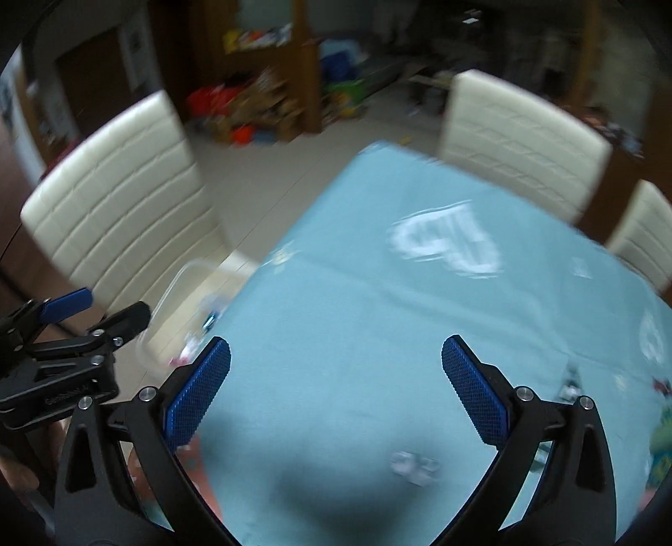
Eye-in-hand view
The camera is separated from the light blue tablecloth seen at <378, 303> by 300mm.
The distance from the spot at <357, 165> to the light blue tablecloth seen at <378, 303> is 287mm.
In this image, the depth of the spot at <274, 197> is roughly 1589mm.
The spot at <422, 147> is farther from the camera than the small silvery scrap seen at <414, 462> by 1802mm.
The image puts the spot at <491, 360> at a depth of 250mm.
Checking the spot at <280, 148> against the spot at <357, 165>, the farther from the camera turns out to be the spot at <280, 148>.
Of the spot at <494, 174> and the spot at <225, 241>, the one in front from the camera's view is the spot at <494, 174>.
